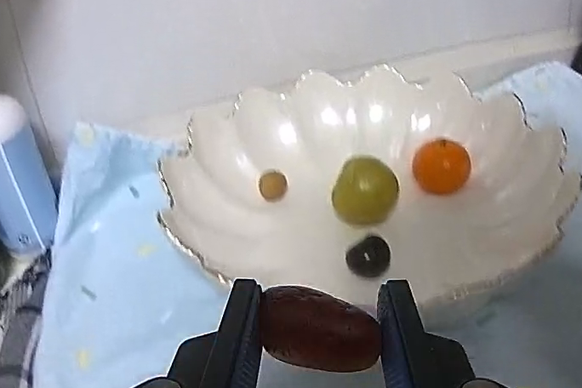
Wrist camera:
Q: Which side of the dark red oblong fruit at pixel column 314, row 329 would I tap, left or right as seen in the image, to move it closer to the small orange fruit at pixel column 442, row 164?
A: left
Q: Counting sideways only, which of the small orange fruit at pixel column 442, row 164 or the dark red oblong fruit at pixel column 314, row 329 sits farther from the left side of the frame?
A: the small orange fruit
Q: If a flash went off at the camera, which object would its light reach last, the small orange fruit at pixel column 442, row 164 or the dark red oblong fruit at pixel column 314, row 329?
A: the small orange fruit
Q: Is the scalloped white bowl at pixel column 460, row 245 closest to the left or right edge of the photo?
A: right
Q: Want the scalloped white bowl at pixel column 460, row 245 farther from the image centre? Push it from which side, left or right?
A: left
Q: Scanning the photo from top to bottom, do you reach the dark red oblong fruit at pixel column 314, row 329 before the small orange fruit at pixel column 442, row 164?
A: no
